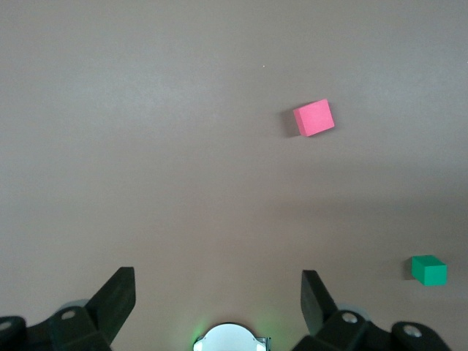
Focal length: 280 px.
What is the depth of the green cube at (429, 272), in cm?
66.3
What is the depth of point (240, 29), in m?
0.597
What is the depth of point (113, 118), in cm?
64.0
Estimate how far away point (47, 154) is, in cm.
65.9
